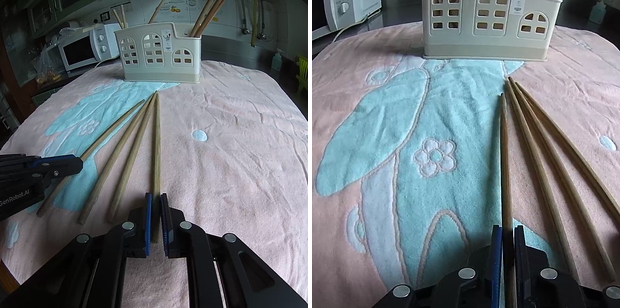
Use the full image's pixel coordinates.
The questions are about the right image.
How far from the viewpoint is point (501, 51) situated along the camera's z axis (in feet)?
0.938

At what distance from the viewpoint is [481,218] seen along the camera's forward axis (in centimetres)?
14.1

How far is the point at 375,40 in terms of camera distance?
39.3 centimetres

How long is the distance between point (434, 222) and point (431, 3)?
27.1 centimetres

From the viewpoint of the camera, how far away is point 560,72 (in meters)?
0.277

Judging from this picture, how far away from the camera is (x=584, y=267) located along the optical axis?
11.1 cm

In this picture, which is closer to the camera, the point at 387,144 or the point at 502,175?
the point at 502,175

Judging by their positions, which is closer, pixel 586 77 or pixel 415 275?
pixel 415 275

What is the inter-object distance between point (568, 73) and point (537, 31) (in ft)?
0.257

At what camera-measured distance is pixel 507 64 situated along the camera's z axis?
288 millimetres

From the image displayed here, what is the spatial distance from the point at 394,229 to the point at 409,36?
0.386m

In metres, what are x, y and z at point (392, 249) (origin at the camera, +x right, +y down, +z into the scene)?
(-0.052, 0.062, 0.128)

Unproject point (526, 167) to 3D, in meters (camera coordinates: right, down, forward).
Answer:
(0.049, 0.011, 0.167)

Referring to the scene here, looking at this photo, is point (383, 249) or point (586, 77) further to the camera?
point (586, 77)

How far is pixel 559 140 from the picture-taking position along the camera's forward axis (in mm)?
186

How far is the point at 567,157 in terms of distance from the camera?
17.4 centimetres

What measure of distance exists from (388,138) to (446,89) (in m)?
0.091

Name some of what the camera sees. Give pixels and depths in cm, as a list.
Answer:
- cream utensil holder (487,21): 25.2 cm
- soap bottle (598,10): 70.4 cm
